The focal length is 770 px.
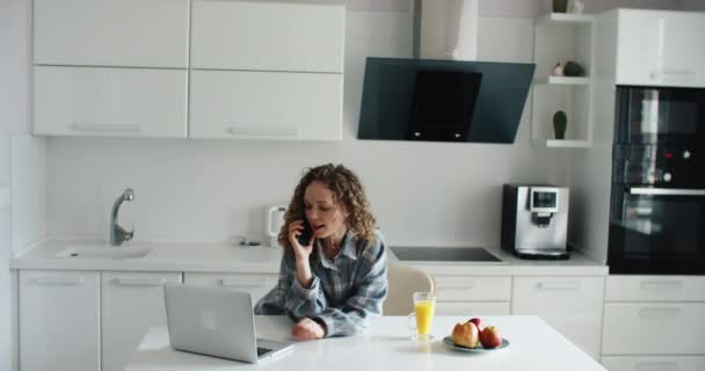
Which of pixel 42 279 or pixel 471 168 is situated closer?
pixel 42 279

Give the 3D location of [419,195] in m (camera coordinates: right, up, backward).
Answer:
(0.36, -0.05, -4.17)

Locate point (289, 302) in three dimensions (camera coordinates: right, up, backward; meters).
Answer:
(-0.20, -0.36, -2.42)

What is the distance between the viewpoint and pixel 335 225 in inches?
94.7

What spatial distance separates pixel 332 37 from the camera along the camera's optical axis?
3.69 m

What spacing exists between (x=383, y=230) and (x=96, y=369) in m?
1.59

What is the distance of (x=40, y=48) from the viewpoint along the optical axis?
11.8ft

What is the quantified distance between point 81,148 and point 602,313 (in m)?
2.74

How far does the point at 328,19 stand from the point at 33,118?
1.47m

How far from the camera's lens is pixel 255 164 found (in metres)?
4.09

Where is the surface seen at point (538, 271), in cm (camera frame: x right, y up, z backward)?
(89, -41, -369)

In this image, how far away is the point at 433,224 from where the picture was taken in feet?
13.8

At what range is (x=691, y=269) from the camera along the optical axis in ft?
12.3

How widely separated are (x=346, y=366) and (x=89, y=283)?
1.91m

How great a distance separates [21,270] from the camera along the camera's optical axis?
11.5 feet

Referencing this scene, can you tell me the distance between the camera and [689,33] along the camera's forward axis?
3.68 meters

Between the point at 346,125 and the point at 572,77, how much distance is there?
3.88 feet

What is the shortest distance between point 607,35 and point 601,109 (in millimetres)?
360

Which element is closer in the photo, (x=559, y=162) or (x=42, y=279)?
(x=42, y=279)

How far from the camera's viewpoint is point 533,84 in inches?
162
